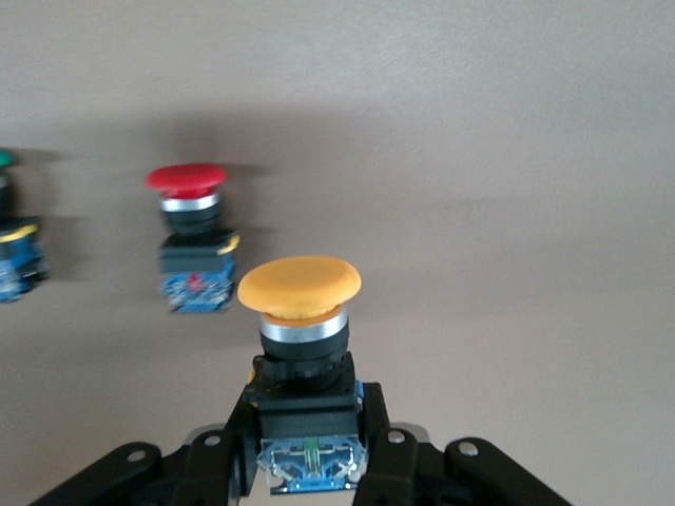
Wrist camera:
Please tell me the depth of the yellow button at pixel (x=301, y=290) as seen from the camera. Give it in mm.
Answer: 128
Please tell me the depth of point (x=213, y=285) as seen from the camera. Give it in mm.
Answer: 226
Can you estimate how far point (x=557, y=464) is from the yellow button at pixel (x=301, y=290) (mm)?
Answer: 315
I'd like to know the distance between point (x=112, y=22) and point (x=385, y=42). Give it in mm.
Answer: 135
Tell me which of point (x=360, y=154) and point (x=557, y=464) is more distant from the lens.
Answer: point (x=557, y=464)
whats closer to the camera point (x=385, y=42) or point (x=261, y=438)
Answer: point (x=261, y=438)
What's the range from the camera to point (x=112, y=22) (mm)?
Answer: 198
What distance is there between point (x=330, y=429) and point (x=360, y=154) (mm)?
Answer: 149
